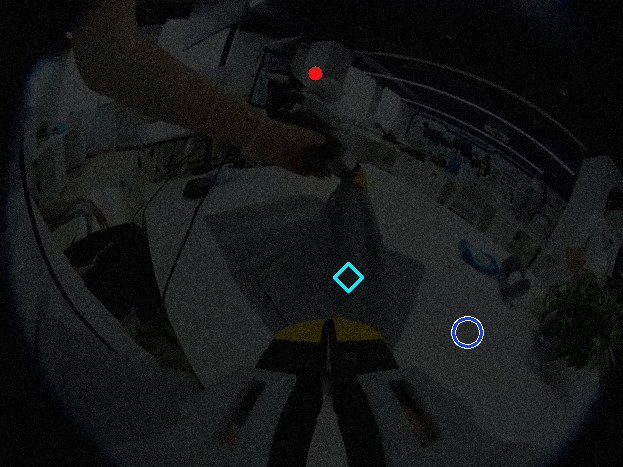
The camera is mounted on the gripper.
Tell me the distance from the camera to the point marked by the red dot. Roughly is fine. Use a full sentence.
The range from the camera to the point marked by the red dot is 342 cm.
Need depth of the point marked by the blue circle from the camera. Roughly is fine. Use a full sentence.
The depth of the point marked by the blue circle is 31 cm.
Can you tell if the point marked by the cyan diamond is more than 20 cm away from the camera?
yes
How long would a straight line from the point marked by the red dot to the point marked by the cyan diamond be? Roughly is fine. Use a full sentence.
As the crow flies, the point marked by the red dot to the point marked by the cyan diamond is 450 cm.
